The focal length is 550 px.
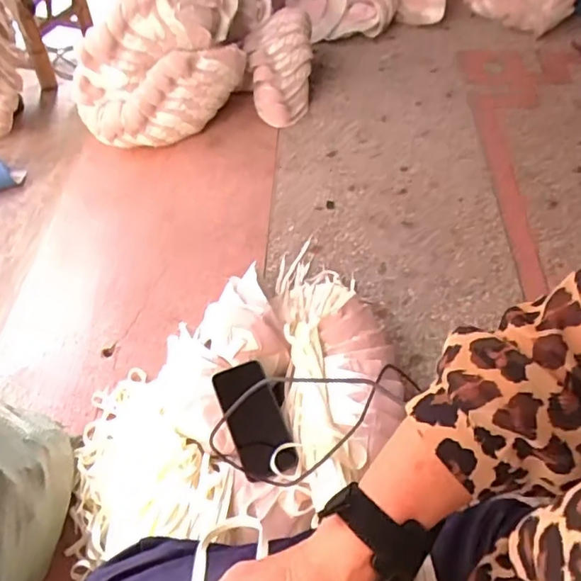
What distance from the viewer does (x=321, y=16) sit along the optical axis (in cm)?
210.1

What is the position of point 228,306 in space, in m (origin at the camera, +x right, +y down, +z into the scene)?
(-0.104, 0.027, 0.917)

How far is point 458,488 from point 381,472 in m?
0.04

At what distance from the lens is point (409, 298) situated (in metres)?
1.16

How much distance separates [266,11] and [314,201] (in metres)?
0.65

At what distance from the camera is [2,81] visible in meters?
1.35

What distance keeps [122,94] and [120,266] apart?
1.602ft

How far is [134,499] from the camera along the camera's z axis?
772mm

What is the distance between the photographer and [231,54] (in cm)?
139.8

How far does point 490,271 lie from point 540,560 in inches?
40.52

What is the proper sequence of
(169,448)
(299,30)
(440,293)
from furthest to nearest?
(299,30) → (440,293) → (169,448)

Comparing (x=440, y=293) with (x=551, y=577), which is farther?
(x=440, y=293)

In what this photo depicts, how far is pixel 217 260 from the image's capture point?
1.20m

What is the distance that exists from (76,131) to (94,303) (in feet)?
2.19

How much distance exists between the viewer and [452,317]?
3.796 ft

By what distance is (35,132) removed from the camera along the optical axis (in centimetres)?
156.3

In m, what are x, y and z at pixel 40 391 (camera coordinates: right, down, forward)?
(-0.459, 0.185, 1.006)

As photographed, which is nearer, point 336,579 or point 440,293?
point 336,579

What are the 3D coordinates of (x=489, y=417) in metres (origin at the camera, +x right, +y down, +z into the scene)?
(0.109, 0.069, 0.299)

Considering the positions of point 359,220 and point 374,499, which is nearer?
point 374,499

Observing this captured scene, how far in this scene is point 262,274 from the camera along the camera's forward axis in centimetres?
117.8

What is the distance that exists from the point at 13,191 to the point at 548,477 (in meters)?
1.38

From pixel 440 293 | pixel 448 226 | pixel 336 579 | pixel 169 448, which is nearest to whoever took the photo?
pixel 336 579
